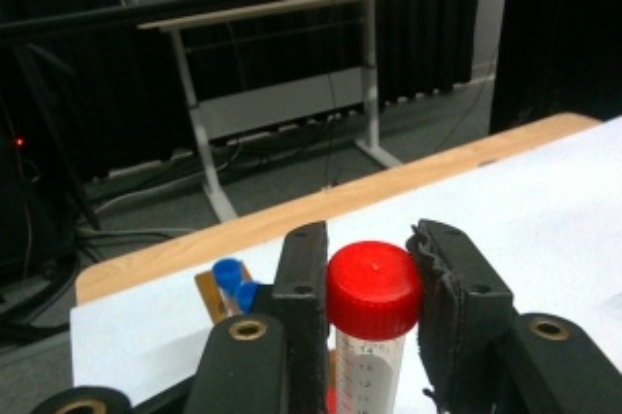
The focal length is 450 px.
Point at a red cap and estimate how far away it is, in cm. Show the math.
Position in the image: (373, 281)
Endpoints: (374, 242), (374, 340)
Apparent span = 340 - 242 = 98 px
Real span ≈ 2.1 cm
Depth = focal length · real span / apparent span = 450 · 2.1 / 98 = 9.6 cm
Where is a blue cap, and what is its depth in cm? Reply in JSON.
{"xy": [227, 266], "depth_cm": 26.0}
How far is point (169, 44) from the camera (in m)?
1.504
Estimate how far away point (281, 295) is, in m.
0.076
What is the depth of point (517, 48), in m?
1.445
